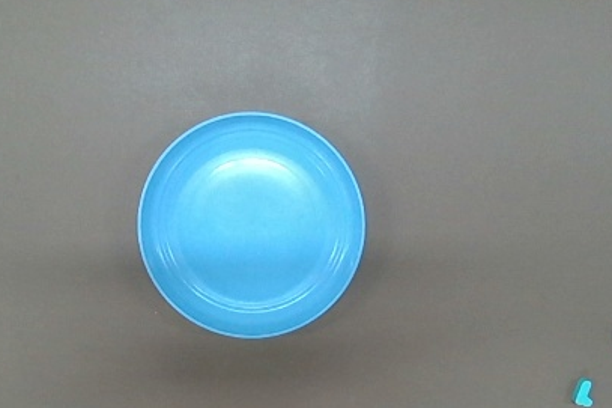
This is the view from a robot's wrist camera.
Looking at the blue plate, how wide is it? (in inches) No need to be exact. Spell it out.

eight inches

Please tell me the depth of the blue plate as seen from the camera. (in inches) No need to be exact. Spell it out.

twenty inches

